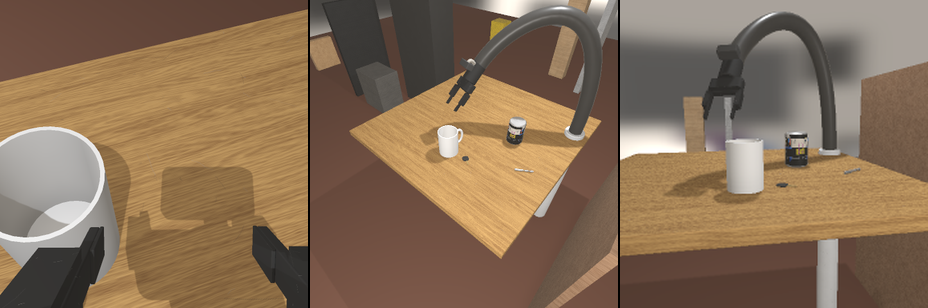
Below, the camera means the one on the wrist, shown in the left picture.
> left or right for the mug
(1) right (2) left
(2) left
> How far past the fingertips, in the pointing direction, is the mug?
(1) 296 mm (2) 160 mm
(2) 160 mm
